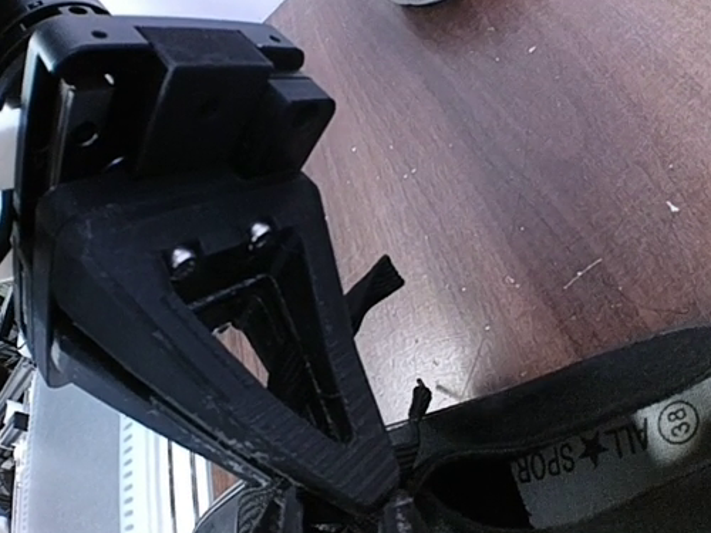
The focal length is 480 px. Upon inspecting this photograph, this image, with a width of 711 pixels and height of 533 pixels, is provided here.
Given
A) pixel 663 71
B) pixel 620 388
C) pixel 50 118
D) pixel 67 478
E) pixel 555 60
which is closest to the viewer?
pixel 50 118

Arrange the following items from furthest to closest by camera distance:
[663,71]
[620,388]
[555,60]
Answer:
[555,60] > [663,71] > [620,388]

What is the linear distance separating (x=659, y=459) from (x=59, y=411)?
2.055ft

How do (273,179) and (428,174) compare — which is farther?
(428,174)

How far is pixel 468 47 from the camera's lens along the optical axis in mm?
263

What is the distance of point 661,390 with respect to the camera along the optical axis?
90mm

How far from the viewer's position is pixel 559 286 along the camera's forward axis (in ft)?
0.58

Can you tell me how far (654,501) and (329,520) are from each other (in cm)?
7.1

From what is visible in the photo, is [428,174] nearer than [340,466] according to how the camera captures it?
No

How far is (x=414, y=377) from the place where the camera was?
208 millimetres

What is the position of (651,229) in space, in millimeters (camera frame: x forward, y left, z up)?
(158, -111, 13)

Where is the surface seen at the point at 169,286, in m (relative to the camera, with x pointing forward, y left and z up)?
(0.082, 0.033, -0.004)

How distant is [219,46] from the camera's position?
88 mm

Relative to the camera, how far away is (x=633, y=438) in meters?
0.12

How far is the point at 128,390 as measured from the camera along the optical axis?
3.65 inches

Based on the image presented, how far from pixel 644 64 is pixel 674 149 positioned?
1.94 inches

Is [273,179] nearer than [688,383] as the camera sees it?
No

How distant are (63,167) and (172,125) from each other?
0.02m

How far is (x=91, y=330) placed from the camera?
3.33 inches

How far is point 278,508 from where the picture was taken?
83 mm

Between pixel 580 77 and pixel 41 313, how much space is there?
232mm

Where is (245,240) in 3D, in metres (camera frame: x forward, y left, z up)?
(0.099, 0.023, 0.005)

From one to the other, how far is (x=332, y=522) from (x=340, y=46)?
0.36m
